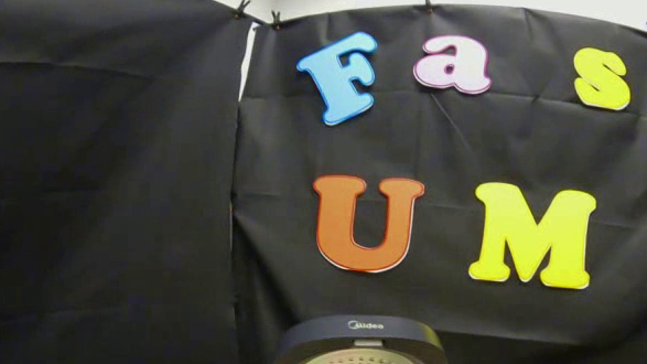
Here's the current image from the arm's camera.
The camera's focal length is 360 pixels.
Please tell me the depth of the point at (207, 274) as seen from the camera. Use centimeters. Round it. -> About 102cm.
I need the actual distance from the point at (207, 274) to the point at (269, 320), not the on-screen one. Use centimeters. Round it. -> approx 26cm
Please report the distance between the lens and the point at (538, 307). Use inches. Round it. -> Depth: 28in.
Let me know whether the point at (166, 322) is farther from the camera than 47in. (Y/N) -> N
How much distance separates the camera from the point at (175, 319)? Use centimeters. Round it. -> Maybe 90cm.
